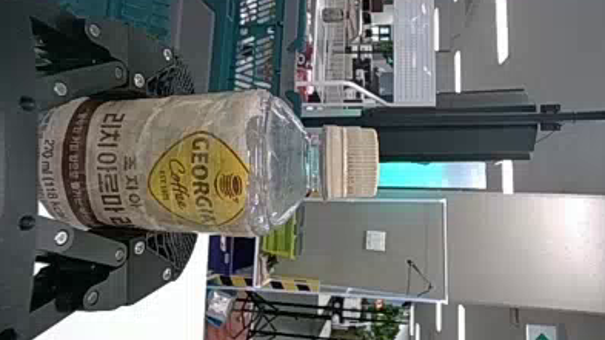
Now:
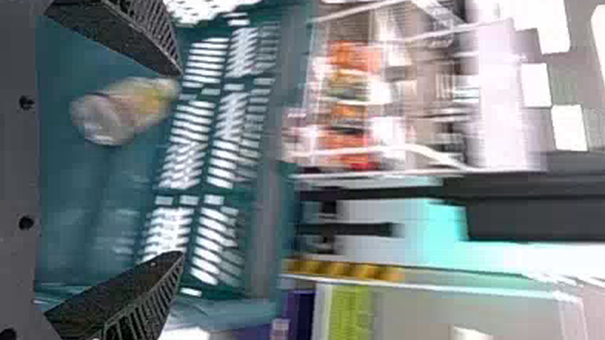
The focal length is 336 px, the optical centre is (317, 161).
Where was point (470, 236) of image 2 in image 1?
[382, 157]
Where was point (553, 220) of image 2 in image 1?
[442, 144]
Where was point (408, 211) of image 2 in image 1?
[330, 139]
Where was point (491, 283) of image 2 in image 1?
[392, 196]
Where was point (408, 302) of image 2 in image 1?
[328, 214]
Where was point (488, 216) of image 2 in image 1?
[398, 141]
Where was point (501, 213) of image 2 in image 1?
[407, 138]
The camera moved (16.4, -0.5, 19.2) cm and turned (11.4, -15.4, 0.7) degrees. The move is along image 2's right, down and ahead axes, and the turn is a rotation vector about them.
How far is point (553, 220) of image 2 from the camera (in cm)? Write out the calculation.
In image 1: (442, 144)
Lens distortion: small
Corrected for the turn = (442, 144) rotated by (-11.4, 15.4, -0.7) degrees = (562, 212)
Disparity in x = 562 - 553 = 9 px, too small to triangulate
Depth ≈ 115.9 cm
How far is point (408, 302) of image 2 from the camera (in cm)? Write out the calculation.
In image 1: (328, 214)
Lens distortion: small
Corrected for the turn = (328, 214) rotated by (-11.4, 15.4, -0.7) degrees = (426, 290)
Disparity in x = 426 - 408 = 18 px
Pixels from centre = 426 - 317 = 109 px
Depth = (focal length · move right - pixels from centre · move ahead) / disparity = (336 · 16.4 - 109 · 19.2) / 18 = (5510.4 - 2092.8) / 18 = 3417.6 / 18 = 189.9 cm
